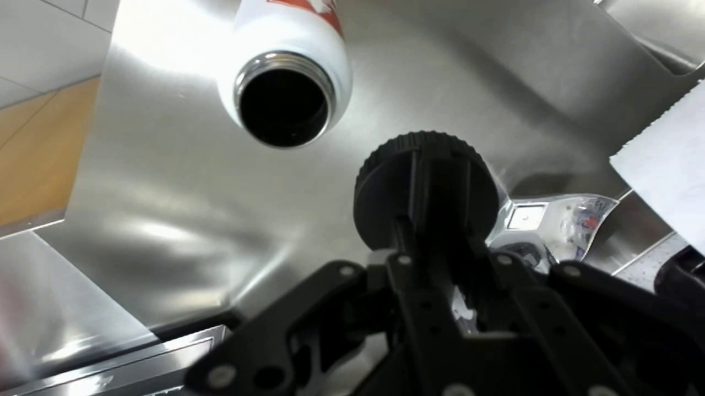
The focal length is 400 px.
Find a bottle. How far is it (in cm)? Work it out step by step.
Position in the image: (285, 78)
Edges: (219, 74), (351, 74)
Apparent size = 351 - 219 = 132 px
Real size ≈ 8.4 cm
Distance from the camera = focal length · real size / apparent size = 400 · 8.4 / 132 = 25.5 cm
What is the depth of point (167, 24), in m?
0.42
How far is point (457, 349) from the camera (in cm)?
8.2
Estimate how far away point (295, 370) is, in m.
0.09
